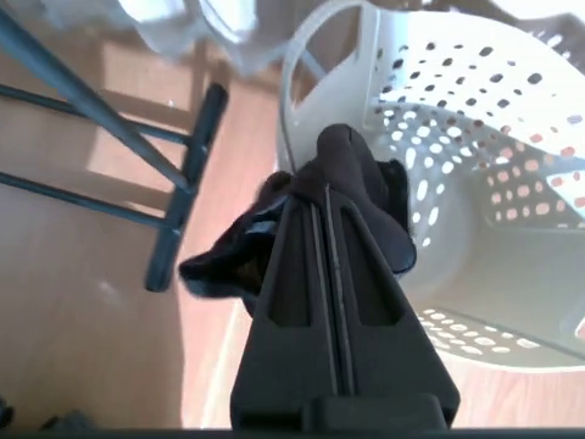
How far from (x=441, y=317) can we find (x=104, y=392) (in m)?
0.592

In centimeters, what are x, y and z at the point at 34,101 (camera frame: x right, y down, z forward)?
(-50.2, -22.9, 75.9)

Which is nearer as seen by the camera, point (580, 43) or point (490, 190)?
point (580, 43)

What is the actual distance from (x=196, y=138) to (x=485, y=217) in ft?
1.767

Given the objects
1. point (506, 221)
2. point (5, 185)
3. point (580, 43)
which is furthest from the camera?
point (5, 185)

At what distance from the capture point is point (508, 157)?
24.61 inches

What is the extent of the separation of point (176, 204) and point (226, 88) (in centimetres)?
25.3

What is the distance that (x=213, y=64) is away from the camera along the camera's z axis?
2.586 feet

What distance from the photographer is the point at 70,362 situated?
70.3 centimetres

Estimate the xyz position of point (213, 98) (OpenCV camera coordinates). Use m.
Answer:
(-0.149, -0.229, 0.747)

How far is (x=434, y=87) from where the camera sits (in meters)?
0.592

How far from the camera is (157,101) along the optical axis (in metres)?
0.774

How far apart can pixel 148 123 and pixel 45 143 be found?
201mm

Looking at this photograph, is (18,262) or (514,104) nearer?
(514,104)

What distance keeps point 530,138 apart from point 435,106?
149 mm

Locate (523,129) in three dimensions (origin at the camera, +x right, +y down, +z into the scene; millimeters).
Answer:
(331, -129, 567)

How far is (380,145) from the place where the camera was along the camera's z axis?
2.427 ft

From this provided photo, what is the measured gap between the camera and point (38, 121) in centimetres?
76.2

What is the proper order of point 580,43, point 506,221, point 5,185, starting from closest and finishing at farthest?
point 580,43 → point 506,221 → point 5,185

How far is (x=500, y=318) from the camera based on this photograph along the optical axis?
1.705 feet

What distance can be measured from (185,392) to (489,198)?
63.5 centimetres

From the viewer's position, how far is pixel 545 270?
1.754 ft

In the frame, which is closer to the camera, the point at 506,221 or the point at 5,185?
the point at 506,221
